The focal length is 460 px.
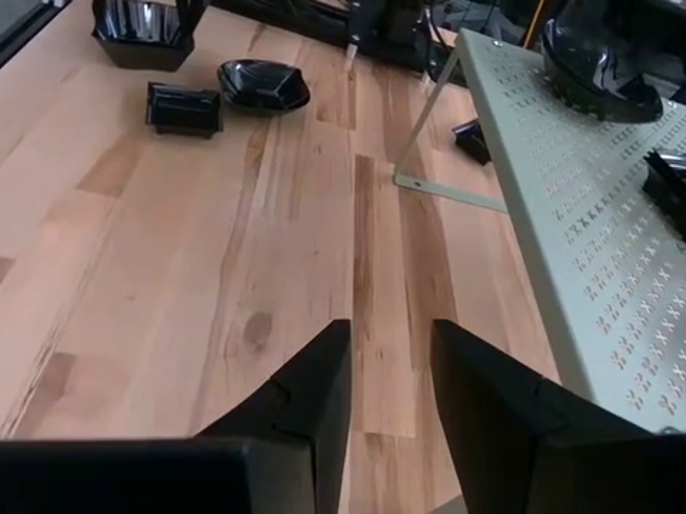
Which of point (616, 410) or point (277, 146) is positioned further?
point (277, 146)

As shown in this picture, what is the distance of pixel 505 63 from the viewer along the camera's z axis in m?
0.332

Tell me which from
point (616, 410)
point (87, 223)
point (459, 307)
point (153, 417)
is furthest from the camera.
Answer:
point (459, 307)

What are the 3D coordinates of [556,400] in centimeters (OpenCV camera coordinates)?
(3.1, 2.1, 6.5)

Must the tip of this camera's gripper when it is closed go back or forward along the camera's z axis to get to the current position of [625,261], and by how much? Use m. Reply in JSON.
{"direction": "forward", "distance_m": 0.110}

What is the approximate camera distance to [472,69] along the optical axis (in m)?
0.315

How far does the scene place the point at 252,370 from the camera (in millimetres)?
290

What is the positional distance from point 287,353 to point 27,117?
0.282m

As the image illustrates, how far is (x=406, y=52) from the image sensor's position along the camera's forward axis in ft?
2.004

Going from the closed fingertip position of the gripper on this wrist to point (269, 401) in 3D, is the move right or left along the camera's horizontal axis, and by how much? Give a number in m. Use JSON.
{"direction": "left", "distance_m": 0.023}

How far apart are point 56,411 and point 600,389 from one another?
0.258 m

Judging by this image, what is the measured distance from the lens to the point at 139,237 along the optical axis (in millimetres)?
327

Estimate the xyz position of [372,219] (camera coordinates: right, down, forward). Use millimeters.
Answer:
(27, -34, 415)

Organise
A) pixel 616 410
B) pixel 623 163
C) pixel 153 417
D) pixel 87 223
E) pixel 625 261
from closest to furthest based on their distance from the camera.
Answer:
pixel 616 410, pixel 625 261, pixel 153 417, pixel 623 163, pixel 87 223

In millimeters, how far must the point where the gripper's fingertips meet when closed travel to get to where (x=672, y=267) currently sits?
196

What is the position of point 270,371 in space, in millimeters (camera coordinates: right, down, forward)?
(-46, 73, 294)

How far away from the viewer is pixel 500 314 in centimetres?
38.6

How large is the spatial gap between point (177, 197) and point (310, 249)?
4.37 inches

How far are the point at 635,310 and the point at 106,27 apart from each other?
0.485m

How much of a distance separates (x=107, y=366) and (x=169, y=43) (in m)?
0.337

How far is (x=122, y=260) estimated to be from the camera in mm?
311

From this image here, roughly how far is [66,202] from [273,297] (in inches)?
6.35

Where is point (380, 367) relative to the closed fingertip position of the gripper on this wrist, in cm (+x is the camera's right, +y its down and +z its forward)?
(1.3, 5.8, 21.1)

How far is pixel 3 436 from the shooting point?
0.750 ft

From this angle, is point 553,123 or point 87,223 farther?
point 87,223

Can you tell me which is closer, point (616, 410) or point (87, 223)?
point (616, 410)

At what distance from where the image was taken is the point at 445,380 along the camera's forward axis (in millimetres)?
90
